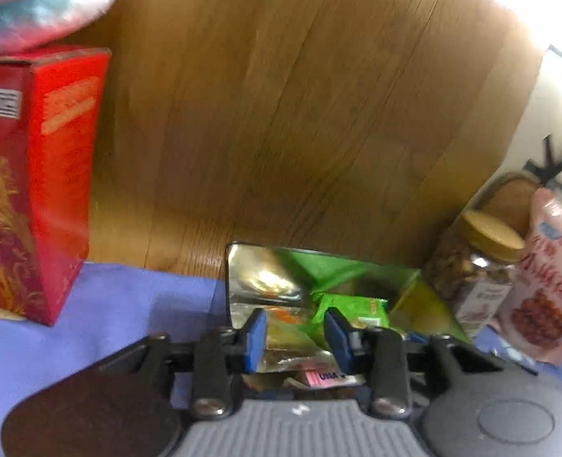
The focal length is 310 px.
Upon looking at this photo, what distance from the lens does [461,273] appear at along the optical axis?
29.4cm

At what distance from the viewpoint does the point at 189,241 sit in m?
0.31

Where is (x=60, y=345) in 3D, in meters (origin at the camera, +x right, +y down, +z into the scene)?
(-0.170, 0.085, 0.176)

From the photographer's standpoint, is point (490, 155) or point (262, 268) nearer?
point (262, 268)

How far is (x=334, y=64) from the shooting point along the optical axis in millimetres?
227

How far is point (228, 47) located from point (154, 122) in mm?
89

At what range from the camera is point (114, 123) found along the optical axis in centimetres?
23.2

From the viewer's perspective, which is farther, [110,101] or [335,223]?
[335,223]

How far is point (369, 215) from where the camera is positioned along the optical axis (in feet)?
1.08

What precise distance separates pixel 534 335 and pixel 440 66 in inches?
16.06

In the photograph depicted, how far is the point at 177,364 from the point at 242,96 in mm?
215

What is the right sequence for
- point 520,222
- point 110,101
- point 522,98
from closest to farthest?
1. point 110,101
2. point 522,98
3. point 520,222

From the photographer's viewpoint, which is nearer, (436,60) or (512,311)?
(436,60)

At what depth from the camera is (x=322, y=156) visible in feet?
0.92

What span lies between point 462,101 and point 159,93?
11.16 inches

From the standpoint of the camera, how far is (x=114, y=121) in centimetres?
23.1

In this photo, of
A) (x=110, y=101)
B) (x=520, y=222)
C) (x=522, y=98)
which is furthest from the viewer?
(x=520, y=222)

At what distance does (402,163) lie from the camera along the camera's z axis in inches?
11.47

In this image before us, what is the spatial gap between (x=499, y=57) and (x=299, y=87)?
0.22 meters

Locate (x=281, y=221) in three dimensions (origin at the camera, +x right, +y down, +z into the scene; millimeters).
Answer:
(1, -8, 319)

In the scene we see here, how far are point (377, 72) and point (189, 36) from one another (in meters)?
0.16

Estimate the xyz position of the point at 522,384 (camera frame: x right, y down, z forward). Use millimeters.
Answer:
(61, 39, 52)

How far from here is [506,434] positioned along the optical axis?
0.04 m
